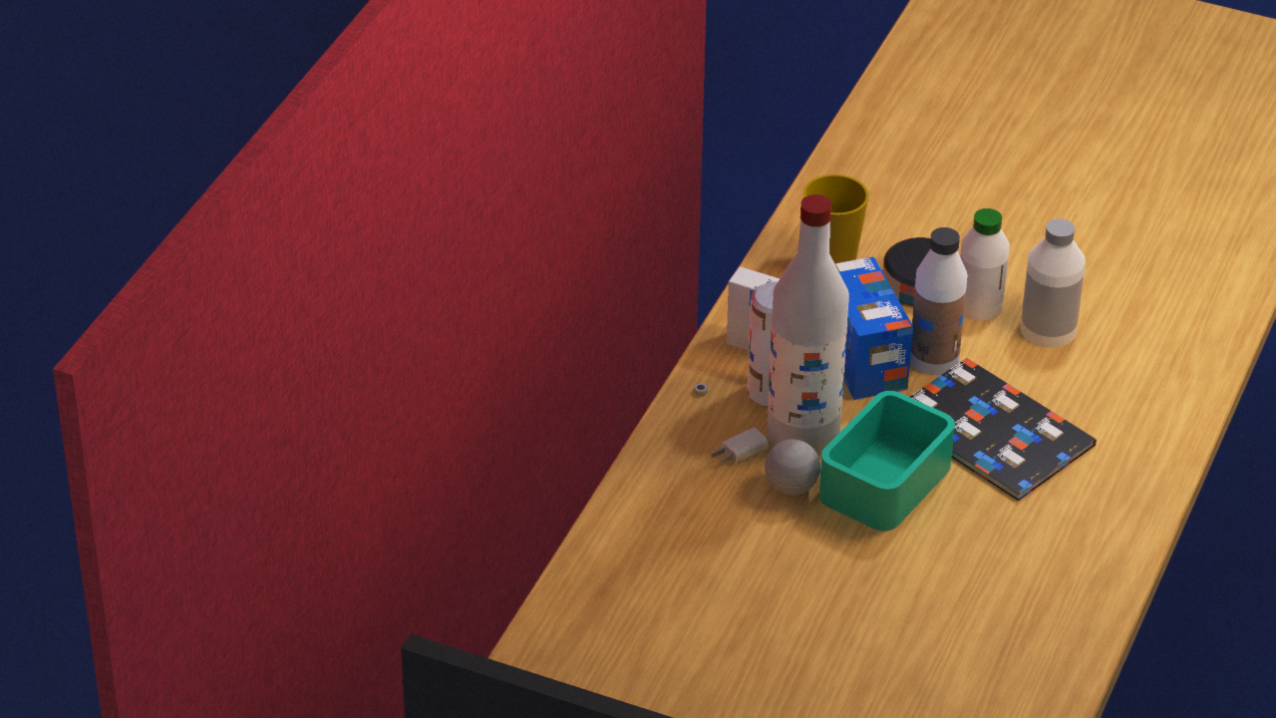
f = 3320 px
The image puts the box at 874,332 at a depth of 3.4 meters.
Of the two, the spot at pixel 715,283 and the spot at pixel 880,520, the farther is the spot at pixel 715,283.
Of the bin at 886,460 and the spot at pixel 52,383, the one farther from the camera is the spot at pixel 52,383.
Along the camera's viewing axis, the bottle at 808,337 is 3.3 meters out.
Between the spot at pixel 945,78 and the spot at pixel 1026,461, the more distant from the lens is the spot at pixel 945,78.
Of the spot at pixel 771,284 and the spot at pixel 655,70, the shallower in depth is the spot at pixel 771,284.
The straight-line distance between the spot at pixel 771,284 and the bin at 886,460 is 0.2 meters.
